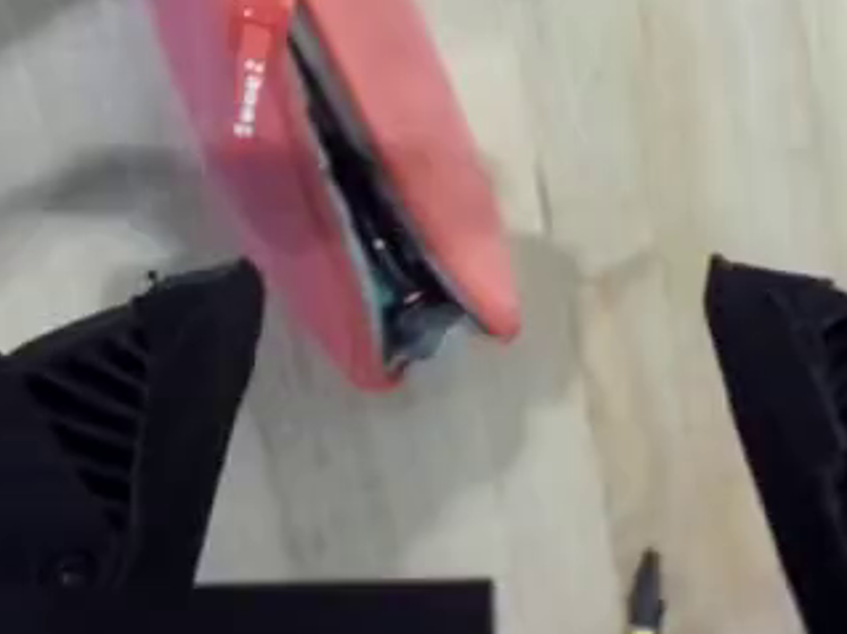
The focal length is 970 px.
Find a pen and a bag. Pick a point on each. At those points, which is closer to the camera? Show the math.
Pen: pixel (646, 608), depth ≈ 43.5 cm
Bag: pixel (341, 157), depth ≈ 31.5 cm
Comparison: 31.5 < 43.5
Closer to the camera: bag
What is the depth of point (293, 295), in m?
0.322
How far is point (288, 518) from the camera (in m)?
0.392
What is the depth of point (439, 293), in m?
0.362
